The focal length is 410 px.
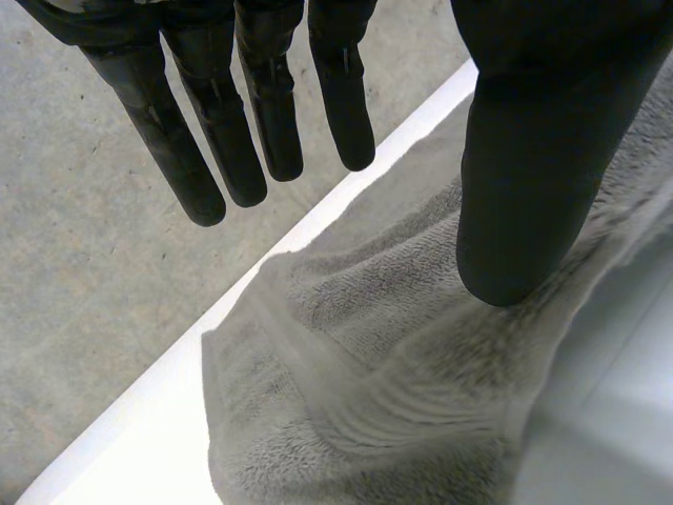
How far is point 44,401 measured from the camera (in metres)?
0.539

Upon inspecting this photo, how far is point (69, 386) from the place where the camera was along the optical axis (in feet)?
1.799

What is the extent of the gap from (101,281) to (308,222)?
0.969 ft

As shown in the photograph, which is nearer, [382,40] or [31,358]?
[31,358]

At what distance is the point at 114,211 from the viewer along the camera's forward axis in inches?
21.83

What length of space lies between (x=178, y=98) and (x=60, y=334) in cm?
35.5

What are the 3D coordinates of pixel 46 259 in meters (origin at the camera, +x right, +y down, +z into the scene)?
(-0.376, 0.004, 0.529)

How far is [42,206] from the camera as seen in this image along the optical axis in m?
0.523

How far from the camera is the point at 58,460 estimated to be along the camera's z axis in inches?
20.83

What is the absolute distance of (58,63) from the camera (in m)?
0.519

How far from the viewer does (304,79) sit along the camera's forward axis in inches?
25.34

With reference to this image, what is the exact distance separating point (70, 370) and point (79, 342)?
39 mm

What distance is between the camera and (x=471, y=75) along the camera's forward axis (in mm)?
690

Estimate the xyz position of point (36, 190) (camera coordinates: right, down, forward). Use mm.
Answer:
(-382, -83, 519)

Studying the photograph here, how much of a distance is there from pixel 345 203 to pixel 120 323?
0.354 metres

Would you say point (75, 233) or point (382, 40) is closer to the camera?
point (75, 233)

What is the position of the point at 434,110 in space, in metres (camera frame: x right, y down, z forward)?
(0.156, -0.233, 0.661)

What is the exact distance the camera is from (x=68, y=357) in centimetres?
54.6

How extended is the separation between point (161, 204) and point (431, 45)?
53.4 centimetres

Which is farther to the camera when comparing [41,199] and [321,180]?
[321,180]

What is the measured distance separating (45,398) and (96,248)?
20.7 cm
